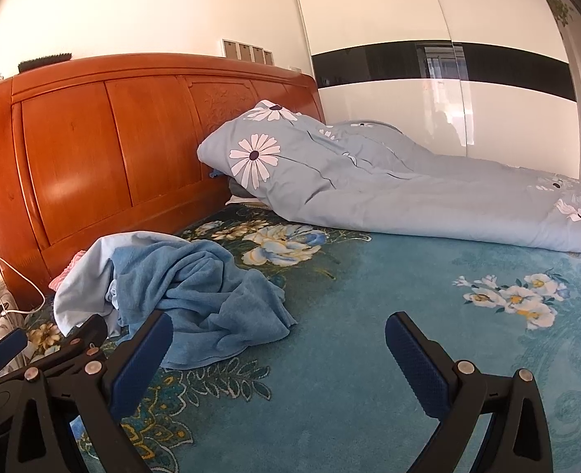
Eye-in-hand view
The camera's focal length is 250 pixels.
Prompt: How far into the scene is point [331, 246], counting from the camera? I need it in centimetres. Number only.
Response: 50.5

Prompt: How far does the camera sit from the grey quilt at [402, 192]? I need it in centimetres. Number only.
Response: 58.3

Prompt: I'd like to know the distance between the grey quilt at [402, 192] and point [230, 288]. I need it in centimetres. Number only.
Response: 47.5

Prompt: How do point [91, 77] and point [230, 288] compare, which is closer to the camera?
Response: point [230, 288]

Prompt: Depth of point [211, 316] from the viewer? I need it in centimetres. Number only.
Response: 27.5

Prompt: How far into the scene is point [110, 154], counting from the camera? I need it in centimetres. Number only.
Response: 50.0

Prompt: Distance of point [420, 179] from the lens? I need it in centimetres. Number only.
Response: 68.3

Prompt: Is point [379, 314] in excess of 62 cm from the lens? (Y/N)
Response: N

